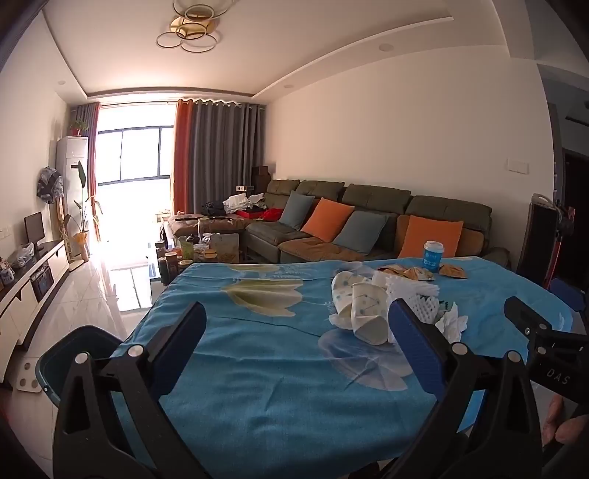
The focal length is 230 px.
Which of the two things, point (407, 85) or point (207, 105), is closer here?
point (407, 85)

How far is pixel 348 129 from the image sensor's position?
2401mm

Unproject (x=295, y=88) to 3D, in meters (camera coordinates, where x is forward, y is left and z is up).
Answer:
(3.024, 0.009, 2.379)

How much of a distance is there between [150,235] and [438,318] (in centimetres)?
407.8

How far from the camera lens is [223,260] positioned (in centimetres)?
119.2

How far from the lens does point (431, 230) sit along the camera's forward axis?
1.356m

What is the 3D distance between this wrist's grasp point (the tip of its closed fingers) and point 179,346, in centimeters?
7.3

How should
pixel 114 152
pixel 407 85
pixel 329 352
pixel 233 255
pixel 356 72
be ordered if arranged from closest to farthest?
1. pixel 329 352
2. pixel 233 255
3. pixel 407 85
4. pixel 356 72
5. pixel 114 152

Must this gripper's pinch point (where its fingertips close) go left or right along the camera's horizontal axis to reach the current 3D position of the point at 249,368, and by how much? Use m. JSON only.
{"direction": "left", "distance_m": 0.054}

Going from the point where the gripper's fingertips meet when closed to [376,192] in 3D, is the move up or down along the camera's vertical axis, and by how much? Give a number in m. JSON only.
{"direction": "up", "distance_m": 0.464}

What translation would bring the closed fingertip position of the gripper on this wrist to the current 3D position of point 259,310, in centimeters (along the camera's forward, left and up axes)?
(21.7, 5.9, -8.0)

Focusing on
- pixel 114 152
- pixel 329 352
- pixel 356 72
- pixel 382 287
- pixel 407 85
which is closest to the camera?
pixel 329 352

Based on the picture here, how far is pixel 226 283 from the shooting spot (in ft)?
1.399

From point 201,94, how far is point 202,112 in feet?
1.192

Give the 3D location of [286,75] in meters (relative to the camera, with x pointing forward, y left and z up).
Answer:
(2.566, 0.142, 2.277)

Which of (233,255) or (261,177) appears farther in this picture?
(261,177)

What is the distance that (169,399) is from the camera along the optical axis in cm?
15.4

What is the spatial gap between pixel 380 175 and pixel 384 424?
7.477 feet

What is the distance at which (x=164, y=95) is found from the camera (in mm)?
2627

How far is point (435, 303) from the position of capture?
288 millimetres

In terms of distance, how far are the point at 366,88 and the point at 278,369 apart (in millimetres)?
2777

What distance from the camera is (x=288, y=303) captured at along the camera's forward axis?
0.376 metres

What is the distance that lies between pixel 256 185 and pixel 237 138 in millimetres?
968

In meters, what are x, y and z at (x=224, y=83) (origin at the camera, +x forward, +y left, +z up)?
(2.795, 1.116, 2.413)

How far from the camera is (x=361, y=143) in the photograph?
89.67 inches

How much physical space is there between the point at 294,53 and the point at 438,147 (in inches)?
76.60

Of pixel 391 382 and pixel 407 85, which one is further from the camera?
pixel 407 85
